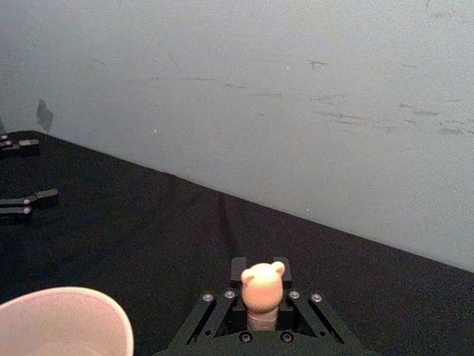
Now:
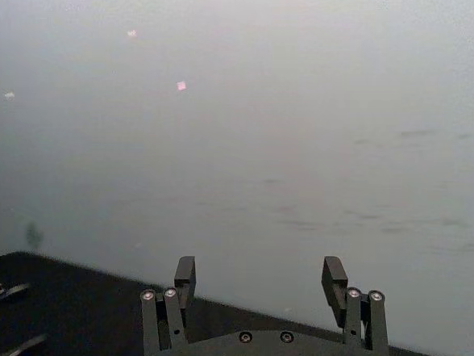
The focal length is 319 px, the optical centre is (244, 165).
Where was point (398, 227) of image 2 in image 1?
[459, 128]
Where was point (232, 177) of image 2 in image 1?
[270, 56]
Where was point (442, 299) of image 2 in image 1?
out of view
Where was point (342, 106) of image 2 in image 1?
out of view
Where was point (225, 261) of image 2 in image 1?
[248, 153]
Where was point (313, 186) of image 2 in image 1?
[367, 72]
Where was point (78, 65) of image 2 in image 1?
out of view
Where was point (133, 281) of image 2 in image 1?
[146, 168]
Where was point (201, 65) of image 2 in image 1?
out of view
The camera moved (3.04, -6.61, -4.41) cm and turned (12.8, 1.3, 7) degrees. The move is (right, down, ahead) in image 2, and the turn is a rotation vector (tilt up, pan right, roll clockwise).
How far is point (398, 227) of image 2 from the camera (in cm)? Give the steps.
In image 1: (459, 128)
Lens distortion: small
Corrected for the turn = (459, 128) rotated by (-12.8, -1.3, -7) degrees = (445, 174)
Disparity in y = 174 - 227 = -53 px
Pixels from centre = 174 - 165 = 9 px
Depth = (focal length * move down - pixels from centre * move ahead) / disparity = (319 * (-6.61) - 9 * (-4.41)) / (-53) = (-2108.59 - (-39.69)) / (-53) = -2068.9 / (-53) = 39.0 cm
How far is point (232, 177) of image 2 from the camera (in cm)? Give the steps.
In image 1: (270, 56)
Lens distortion: small
Corrected for the turn = (270, 56) rotated by (-12.8, -1.3, -7) degrees = (253, 129)
Disparity in y = 129 - 177 = -48 px
Pixels from centre = 129 - 165 = -36 px
Depth = (focal length * move down - pixels from centre * move ahead) / disparity = (319 * (-6.61) - (-36) * (-4.41)) / (-48) = (-2108.59 - 158.76) / (-48) = -2267.35 / (-48) = 47.2 cm
